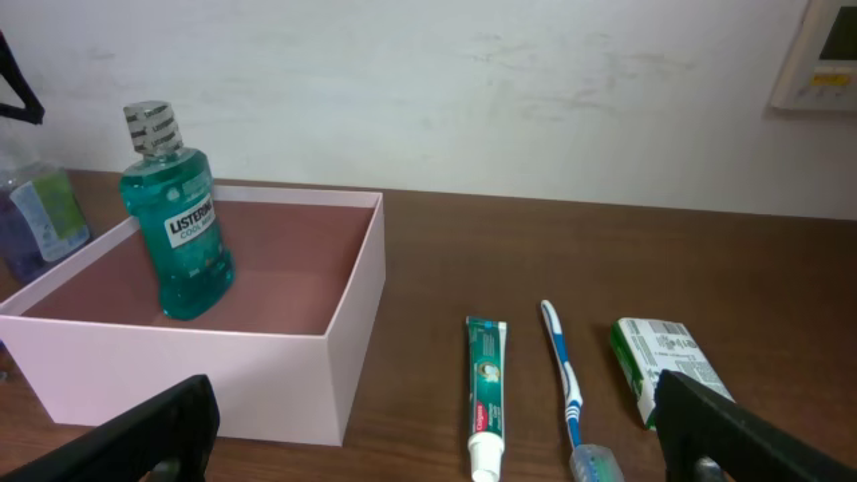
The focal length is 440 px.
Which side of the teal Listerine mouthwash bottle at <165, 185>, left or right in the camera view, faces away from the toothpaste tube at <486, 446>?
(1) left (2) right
1
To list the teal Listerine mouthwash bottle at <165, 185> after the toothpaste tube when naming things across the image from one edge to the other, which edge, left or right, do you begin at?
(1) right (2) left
1
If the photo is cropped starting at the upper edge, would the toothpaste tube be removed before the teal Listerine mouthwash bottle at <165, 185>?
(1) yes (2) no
2
